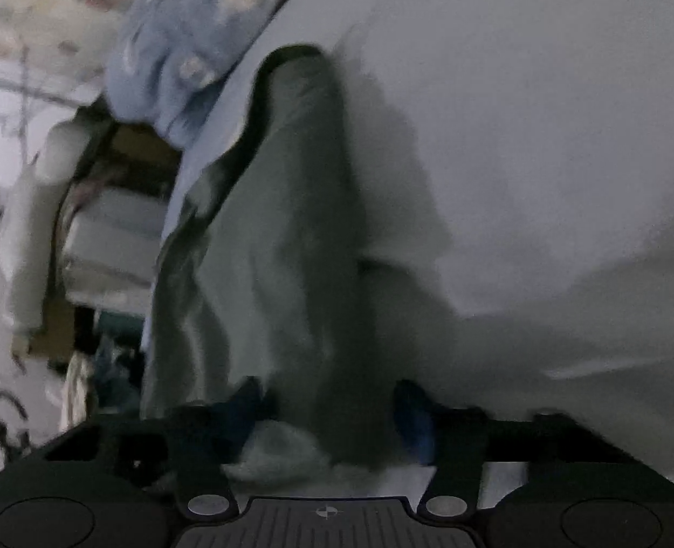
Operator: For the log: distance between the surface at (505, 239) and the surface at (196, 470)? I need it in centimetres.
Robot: 11 centimeters
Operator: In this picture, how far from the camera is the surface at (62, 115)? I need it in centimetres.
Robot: 129 centimeters
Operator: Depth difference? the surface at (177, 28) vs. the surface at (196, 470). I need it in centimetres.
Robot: 56 centimeters
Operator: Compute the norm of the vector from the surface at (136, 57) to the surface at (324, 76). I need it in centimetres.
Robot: 71 centimeters
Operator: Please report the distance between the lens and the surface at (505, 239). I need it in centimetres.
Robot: 12 centimeters
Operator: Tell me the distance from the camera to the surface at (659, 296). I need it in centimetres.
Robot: 8 centimeters
